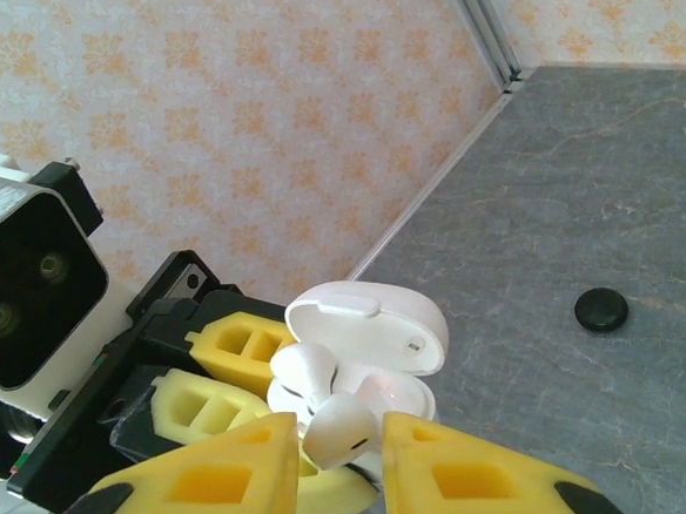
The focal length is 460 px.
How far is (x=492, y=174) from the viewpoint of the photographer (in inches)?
27.75

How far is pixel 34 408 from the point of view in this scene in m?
0.142

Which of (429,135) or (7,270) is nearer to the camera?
(7,270)

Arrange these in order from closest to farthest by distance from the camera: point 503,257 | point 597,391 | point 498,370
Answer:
point 597,391 < point 498,370 < point 503,257

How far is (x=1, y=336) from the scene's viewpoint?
11.2 cm

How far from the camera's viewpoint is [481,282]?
0.605 m

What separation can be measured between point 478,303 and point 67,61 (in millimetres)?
583

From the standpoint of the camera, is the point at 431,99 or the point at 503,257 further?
the point at 431,99

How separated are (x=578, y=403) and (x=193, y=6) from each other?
644mm

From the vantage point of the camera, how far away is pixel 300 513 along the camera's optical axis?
10.9 centimetres

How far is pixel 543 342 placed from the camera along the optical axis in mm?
508

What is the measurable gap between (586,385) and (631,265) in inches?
5.64

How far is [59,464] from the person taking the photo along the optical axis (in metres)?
0.127

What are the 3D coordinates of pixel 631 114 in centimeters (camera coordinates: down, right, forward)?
(-19.0, 38.3, 60.9)

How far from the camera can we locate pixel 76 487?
132 millimetres

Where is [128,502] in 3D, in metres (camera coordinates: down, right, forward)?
(0.032, -0.028, 0.059)

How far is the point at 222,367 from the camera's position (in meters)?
0.138

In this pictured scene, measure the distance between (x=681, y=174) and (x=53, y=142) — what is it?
0.747 meters

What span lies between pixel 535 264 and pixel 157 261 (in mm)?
526

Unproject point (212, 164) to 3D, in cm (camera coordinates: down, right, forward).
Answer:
(-13.4, -19.1, 66.8)

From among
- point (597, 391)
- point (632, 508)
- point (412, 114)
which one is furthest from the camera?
point (412, 114)

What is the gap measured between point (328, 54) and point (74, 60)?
0.341 metres

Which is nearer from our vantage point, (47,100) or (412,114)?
(47,100)
